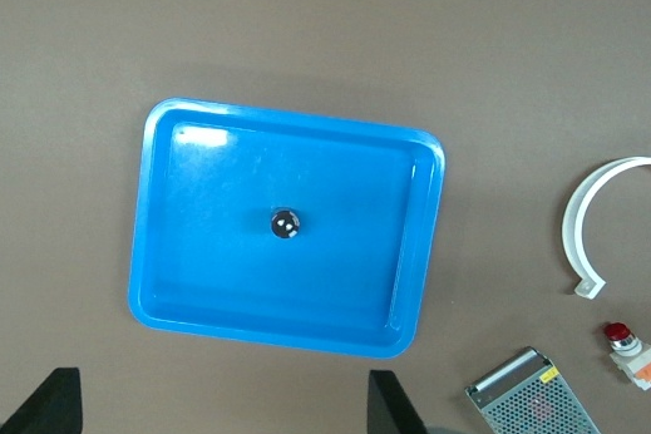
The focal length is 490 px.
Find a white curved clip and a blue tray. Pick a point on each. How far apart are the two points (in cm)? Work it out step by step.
White curved clip: at (586, 191), depth ≈ 54.9 cm
Blue tray: at (339, 287), depth ≈ 58.4 cm
Difference in the image plane ≈ 29.9 cm
Depth difference = 58.4 − 54.9 = 3.5 cm
Distance = √(difference in the image plane² + depth difference²) = √(29.9² + 3.5²) = 30.1 cm
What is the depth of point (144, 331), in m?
0.594
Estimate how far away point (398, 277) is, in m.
0.578
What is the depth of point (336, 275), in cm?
58.2
